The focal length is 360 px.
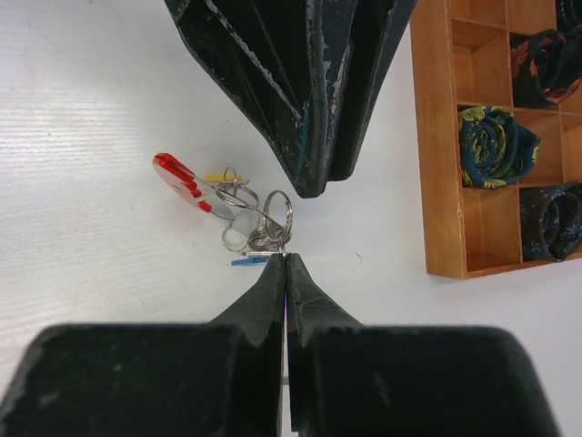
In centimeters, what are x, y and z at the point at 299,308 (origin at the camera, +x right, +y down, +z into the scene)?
(0.2, 2.2, 8.7)

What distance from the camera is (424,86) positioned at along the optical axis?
1.206 feet

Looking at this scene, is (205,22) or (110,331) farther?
(205,22)

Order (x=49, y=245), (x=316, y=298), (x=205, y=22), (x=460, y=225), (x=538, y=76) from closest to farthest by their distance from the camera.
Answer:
(x=316, y=298) → (x=205, y=22) → (x=49, y=245) → (x=460, y=225) → (x=538, y=76)

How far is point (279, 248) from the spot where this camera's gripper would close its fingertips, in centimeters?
16.3

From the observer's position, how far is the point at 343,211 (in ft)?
1.12

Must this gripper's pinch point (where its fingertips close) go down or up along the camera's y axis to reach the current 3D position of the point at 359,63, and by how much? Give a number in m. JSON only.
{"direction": "up", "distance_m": 0.067}

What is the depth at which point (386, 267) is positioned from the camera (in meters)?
0.36

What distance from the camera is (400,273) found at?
14.53 inches

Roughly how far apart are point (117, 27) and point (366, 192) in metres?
0.25

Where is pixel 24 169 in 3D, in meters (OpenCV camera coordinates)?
(-0.183, -0.034, 0.240)

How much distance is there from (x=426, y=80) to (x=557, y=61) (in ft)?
0.52

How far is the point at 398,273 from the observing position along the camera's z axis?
369 mm

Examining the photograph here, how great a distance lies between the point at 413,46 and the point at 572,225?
263 mm

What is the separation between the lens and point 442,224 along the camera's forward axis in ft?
1.18

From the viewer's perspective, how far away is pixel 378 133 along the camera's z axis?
36.0cm

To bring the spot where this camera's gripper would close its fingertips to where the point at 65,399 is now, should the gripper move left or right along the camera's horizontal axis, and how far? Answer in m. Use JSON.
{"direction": "left", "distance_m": 0.017}

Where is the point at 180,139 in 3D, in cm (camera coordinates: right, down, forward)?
(-8.8, -6.4, 28.2)

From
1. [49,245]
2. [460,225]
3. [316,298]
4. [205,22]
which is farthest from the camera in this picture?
[460,225]

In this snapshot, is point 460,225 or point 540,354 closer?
point 460,225

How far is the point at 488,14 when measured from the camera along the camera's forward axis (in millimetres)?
389

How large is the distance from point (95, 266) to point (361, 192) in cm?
24.0

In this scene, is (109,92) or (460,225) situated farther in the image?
(460,225)

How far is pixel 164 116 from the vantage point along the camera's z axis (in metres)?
0.28

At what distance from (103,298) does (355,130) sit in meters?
0.23

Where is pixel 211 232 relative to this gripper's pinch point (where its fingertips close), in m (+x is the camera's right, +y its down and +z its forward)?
(-0.063, -0.006, 0.142)

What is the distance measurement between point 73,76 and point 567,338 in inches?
25.41
